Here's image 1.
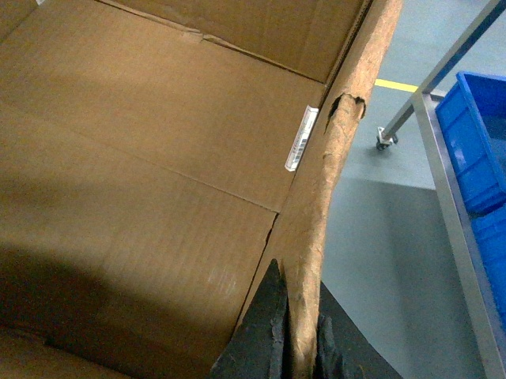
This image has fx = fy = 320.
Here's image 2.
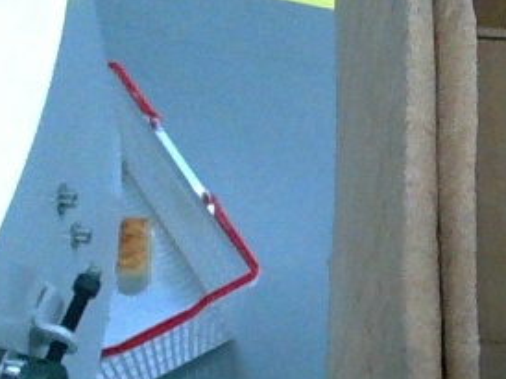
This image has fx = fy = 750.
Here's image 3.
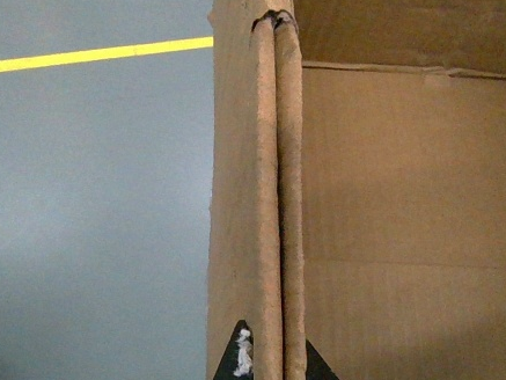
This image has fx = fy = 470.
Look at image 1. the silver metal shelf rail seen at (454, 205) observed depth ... 0.948 m
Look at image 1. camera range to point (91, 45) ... 0.304 m
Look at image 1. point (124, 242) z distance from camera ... 0.240 m
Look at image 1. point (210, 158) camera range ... 0.275 m
